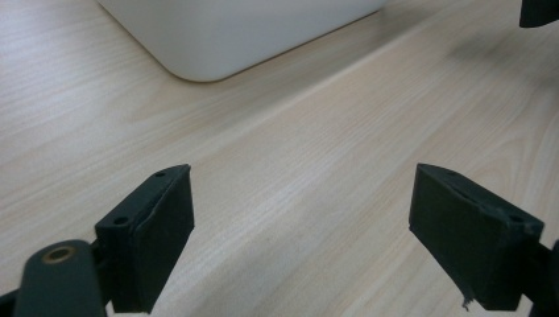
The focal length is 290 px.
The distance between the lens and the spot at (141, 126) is 179 mm.
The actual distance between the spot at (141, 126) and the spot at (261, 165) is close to 80 mm.
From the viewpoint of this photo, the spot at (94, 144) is 167 mm away.
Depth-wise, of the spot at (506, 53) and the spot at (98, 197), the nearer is the spot at (98, 197).
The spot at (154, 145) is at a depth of 171 mm.
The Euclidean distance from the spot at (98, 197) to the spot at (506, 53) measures 381 mm.
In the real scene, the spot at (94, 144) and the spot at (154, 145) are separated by 34 mm, point to point.
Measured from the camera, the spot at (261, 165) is 173 mm away.
